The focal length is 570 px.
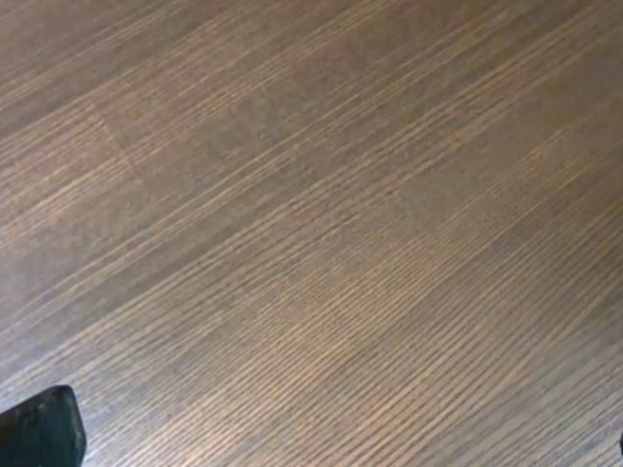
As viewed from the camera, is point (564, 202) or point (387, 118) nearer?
point (564, 202)

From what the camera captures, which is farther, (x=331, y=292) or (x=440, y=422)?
(x=331, y=292)

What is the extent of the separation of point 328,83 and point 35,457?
253mm

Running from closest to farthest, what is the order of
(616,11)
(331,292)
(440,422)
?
(440,422) → (331,292) → (616,11)

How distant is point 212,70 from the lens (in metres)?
0.317

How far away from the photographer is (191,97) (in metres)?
0.314

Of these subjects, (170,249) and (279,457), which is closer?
(279,457)

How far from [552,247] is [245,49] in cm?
19.5

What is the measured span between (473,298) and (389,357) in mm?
48

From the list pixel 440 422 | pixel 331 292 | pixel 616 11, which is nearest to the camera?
pixel 440 422

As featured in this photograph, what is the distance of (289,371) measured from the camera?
0.874 ft

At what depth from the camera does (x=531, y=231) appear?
10.57 inches

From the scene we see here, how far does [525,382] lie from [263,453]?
0.121 m

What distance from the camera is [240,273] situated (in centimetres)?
28.3

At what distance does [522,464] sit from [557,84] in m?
0.189

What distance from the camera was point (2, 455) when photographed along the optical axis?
0.253 ft

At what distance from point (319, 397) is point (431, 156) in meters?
0.130

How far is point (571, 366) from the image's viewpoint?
249 millimetres

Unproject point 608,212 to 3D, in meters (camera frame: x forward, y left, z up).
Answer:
(0.266, -0.146, 0.010)

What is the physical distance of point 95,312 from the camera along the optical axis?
0.942 feet

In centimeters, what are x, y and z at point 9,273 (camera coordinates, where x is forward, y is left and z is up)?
(29.9, 14.9, -2.0)

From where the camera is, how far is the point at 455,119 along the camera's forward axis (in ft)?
0.952

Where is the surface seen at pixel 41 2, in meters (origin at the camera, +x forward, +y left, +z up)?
(0.345, 0.159, 0.137)
